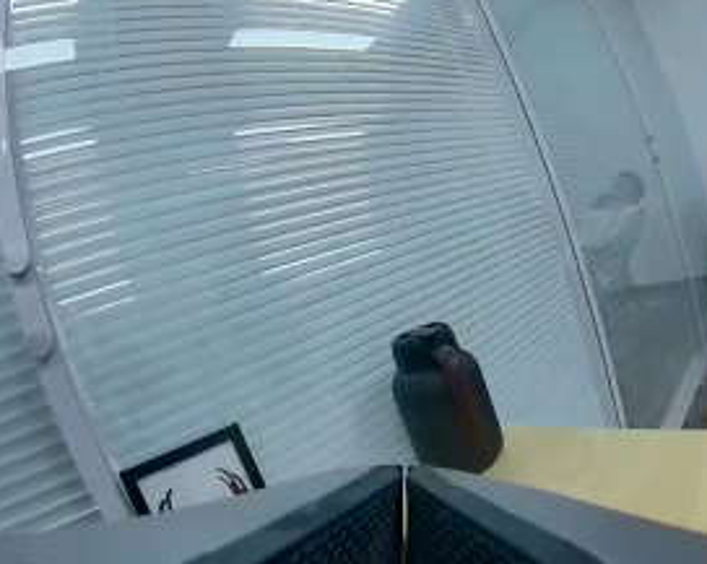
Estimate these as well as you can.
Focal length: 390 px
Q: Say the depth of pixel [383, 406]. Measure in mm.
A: 606
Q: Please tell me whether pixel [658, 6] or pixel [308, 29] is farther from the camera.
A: pixel [658, 6]
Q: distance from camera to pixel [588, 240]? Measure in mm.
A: 962
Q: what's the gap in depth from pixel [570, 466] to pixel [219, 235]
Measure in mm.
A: 118
